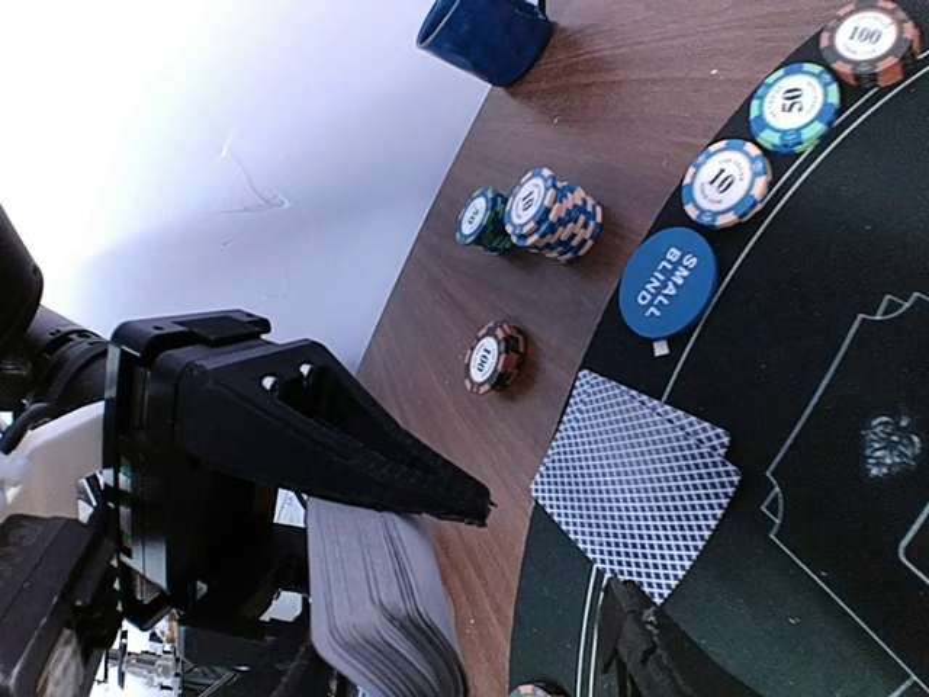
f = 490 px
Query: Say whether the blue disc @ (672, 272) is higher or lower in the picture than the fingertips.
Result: higher
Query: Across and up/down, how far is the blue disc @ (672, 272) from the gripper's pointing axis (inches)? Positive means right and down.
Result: 3.1, -1.5
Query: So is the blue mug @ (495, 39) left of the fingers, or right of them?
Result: right
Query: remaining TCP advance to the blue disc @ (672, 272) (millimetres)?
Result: 120
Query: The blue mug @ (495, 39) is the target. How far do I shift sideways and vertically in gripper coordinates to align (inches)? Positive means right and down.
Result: 0.6, -6.8
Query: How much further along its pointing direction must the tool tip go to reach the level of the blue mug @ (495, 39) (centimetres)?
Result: 34.9
